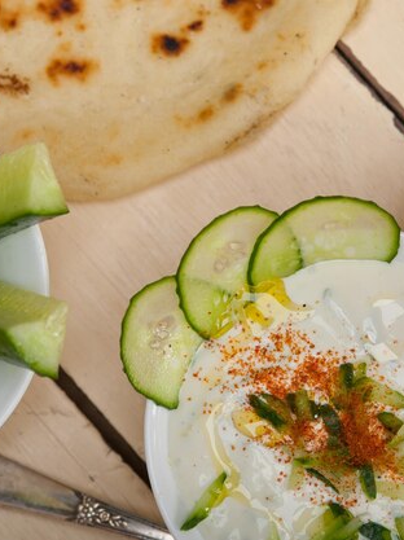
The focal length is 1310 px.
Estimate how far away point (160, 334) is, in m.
0.412
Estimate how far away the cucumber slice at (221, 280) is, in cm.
41.3
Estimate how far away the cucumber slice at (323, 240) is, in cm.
41.1
